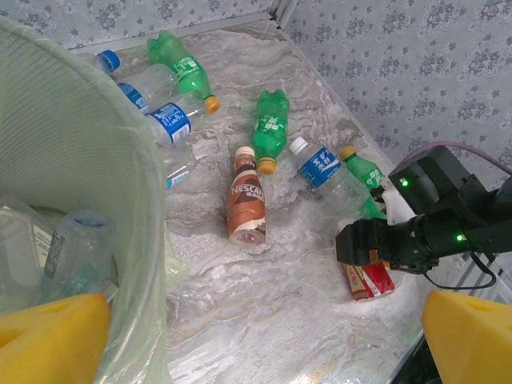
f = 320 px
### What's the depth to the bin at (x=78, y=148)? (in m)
0.244 metres.

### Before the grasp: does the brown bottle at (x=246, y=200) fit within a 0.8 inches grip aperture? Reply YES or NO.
NO.

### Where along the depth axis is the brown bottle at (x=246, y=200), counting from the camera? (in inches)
17.8 inches.

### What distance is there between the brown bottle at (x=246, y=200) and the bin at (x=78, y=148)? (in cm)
24.6 centimetres.

